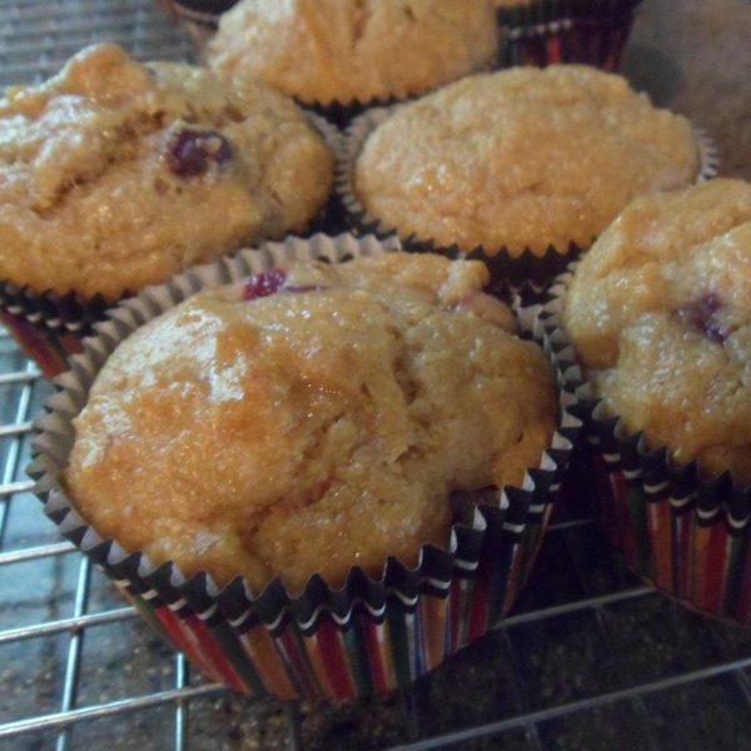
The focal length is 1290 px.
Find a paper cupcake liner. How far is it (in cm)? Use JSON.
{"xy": [322, 615], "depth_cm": 15.5}
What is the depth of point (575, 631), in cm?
18.2
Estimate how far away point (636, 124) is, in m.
0.220
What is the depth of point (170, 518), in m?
0.161
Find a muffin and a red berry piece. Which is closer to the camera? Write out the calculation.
Muffin: at (311, 461), depth: about 16.3 cm
Red berry piece: at (197, 152), depth: about 20.6 cm
Compare the depths: 16.3 < 20.6
Closer: muffin
